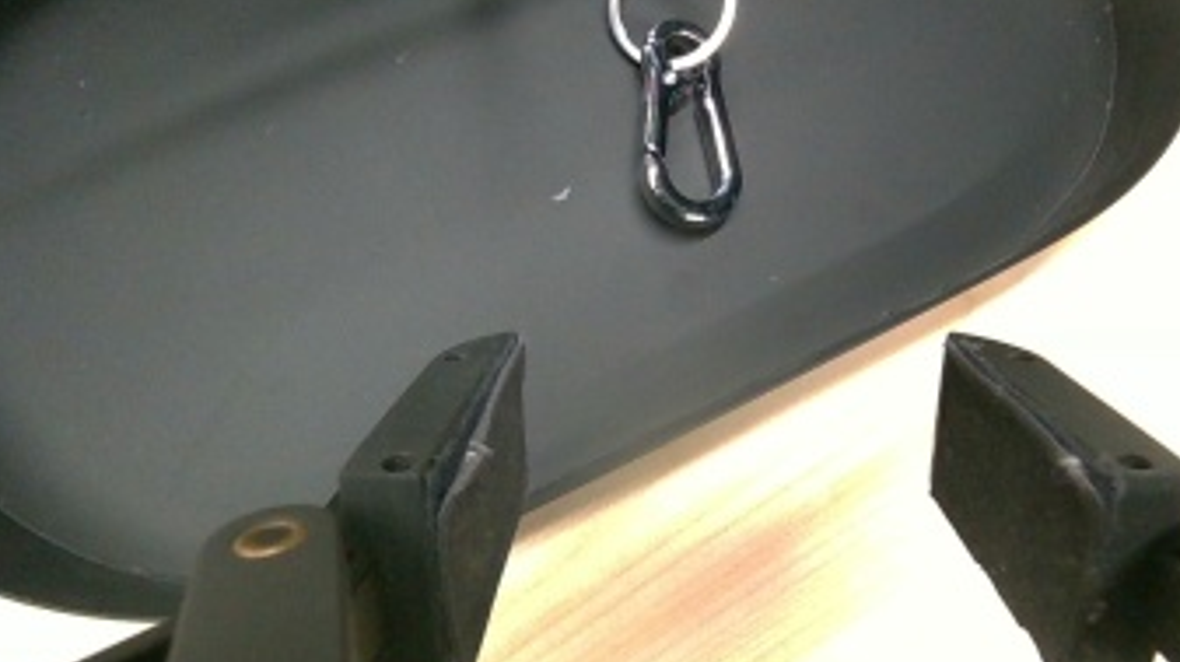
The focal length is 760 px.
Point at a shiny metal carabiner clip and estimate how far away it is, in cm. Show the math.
Location: (698, 215)
Endpoints: (646, 126), (726, 126)
Size in pixels = 726 - 646 = 80 px
Real size ≈ 1.9 cm
Distance from the camera = focal length × real size / size in pixels = 760 × 1.9 / 80 = 18.1 cm
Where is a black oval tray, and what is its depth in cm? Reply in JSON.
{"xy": [278, 124], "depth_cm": 16.5}
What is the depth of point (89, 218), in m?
0.16
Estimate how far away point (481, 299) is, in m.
0.17
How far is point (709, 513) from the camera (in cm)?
16.4
